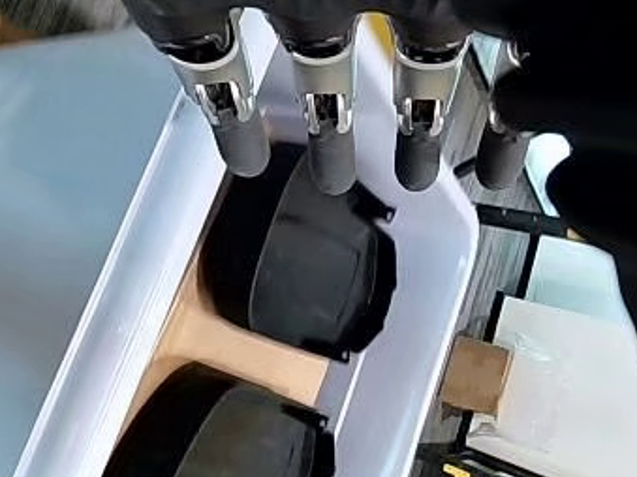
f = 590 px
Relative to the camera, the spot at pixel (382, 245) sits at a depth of 523 millimeters.
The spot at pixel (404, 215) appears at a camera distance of 562 millimeters.
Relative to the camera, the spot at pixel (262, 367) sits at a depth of 409 millimeters.
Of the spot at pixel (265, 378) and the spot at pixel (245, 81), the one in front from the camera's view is the spot at pixel (245, 81).
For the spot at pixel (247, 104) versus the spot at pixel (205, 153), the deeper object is the spot at pixel (205, 153).
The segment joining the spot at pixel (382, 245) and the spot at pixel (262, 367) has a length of 172 millimeters.
